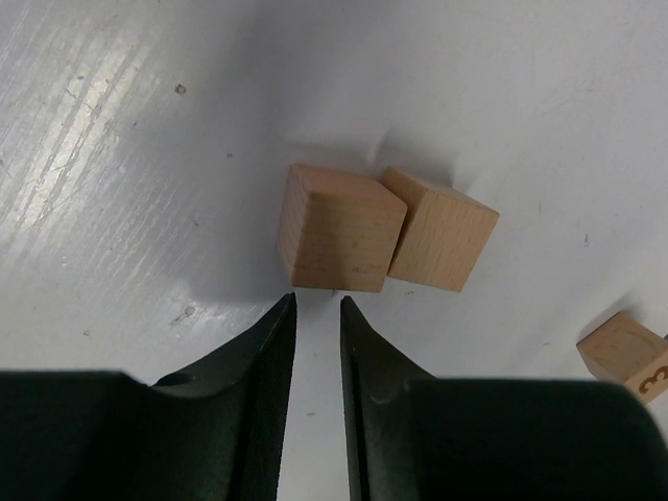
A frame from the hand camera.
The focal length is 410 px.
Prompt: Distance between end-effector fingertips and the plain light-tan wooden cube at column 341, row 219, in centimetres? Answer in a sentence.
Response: The plain light-tan wooden cube at column 341, row 219 is located 4.6 centimetres from the end effector's fingertips.

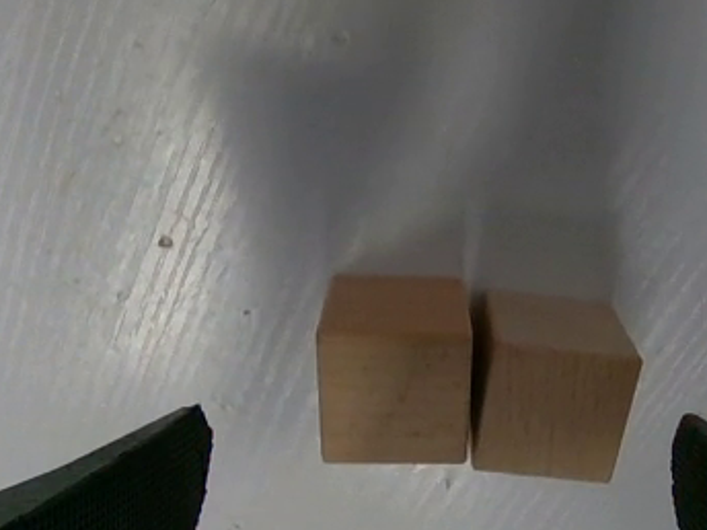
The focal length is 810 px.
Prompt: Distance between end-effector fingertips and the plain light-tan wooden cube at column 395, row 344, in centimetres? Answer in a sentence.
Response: The plain light-tan wooden cube at column 395, row 344 is located 1.7 centimetres from the end effector's fingertips.

